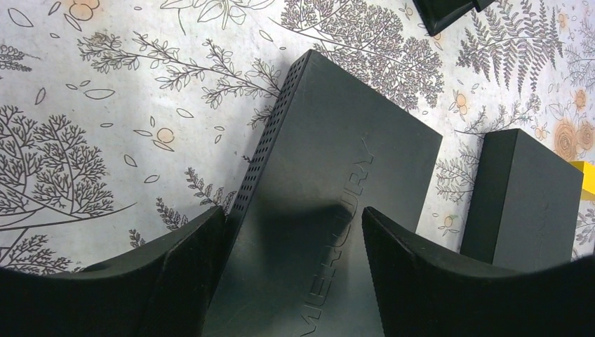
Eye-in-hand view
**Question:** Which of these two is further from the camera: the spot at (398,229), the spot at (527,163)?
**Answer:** spot at (527,163)

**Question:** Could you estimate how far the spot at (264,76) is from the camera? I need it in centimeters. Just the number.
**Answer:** 16.4

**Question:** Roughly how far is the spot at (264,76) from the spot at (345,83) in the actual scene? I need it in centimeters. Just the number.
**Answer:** 4.5

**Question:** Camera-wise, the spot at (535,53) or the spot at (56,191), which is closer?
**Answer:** spot at (56,191)

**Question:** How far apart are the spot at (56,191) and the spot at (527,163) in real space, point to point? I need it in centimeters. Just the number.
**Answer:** 28.9

